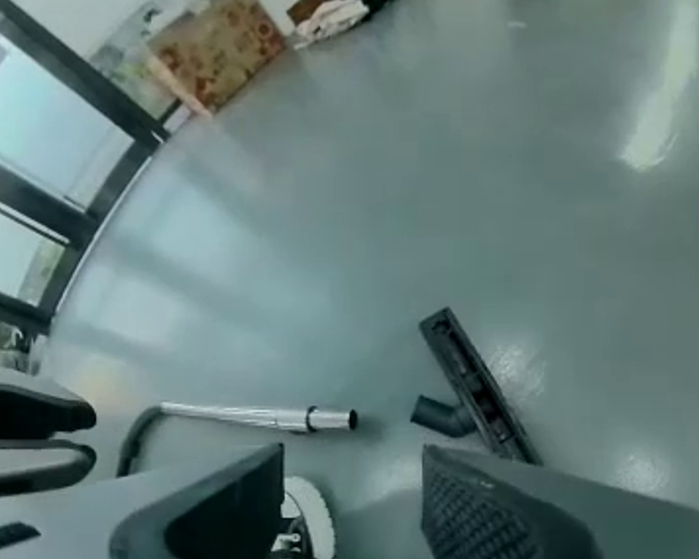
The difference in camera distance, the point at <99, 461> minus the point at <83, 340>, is -40 cm.
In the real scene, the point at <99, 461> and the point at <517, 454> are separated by 118 cm, point to point.
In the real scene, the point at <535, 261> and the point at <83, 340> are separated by 171 cm, point to point.
